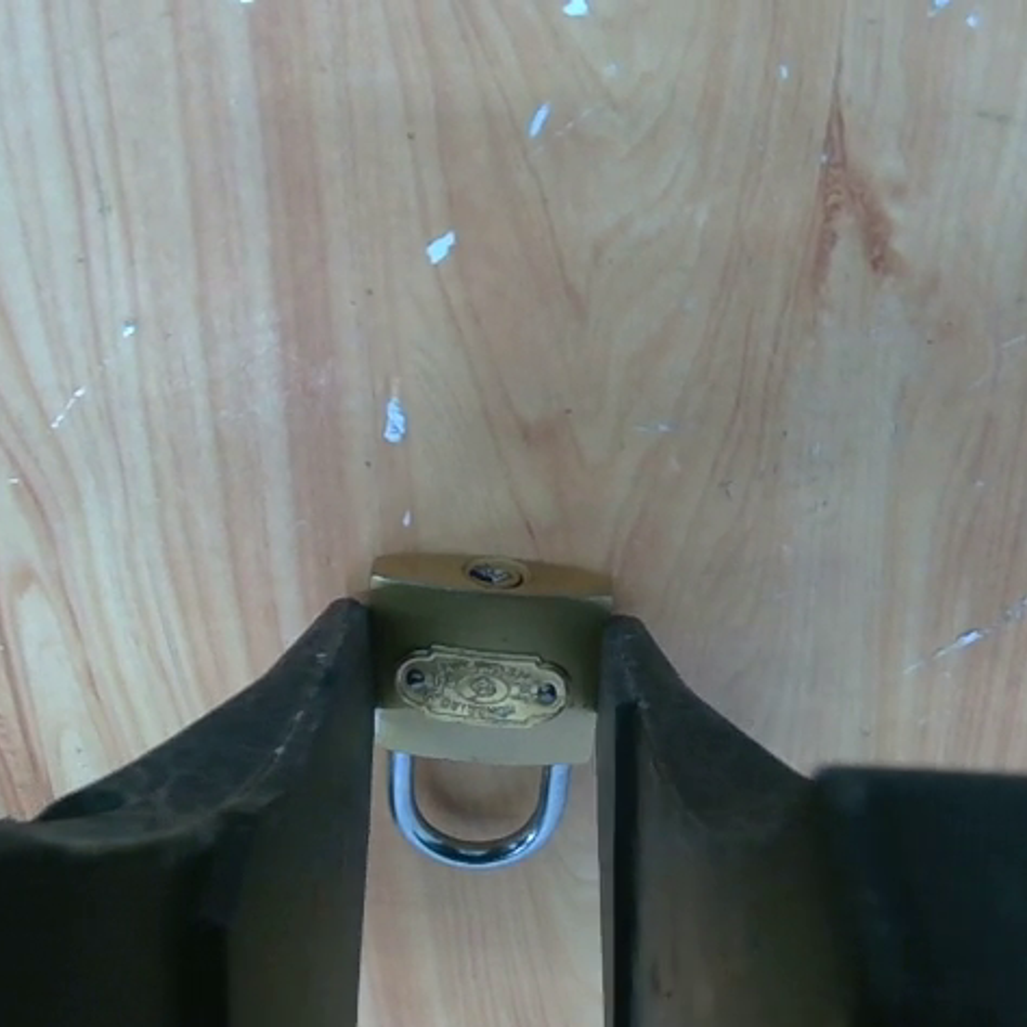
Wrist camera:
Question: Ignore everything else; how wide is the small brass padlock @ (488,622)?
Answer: 23 millimeters

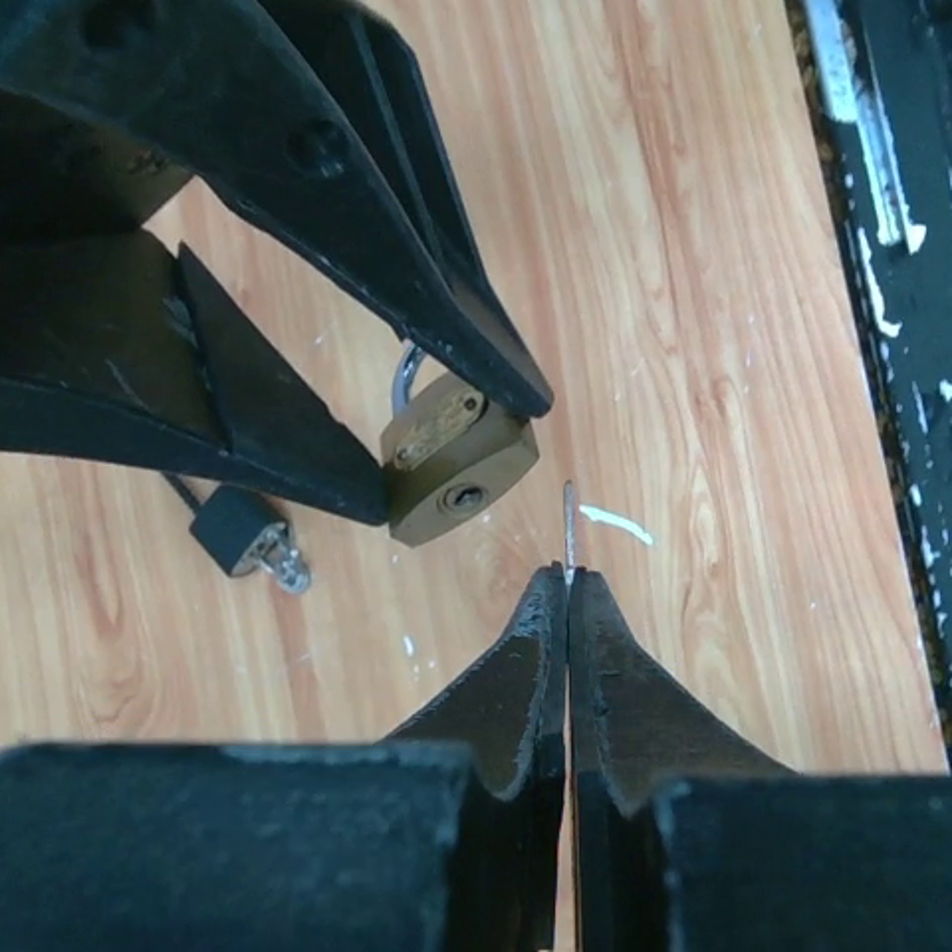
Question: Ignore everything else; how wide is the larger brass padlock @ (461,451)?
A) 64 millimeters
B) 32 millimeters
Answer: B

